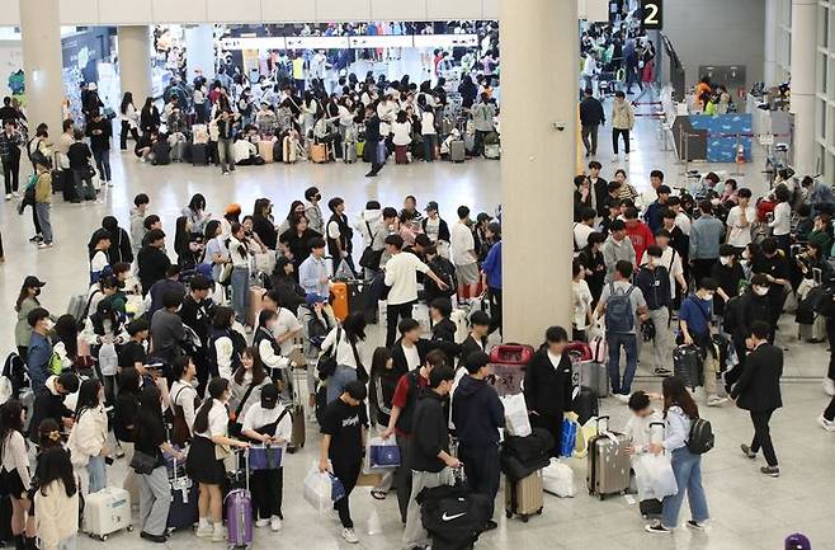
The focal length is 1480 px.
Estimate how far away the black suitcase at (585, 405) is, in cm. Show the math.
Edges: (582, 385), (582, 425)
True size ≈ 36.3 cm
Size in the image = 425 − 385 = 40 px
Distance = focal length × true size ÷ size in the image = 1480 × 36.3 ÷ 40 = 1343.1 cm
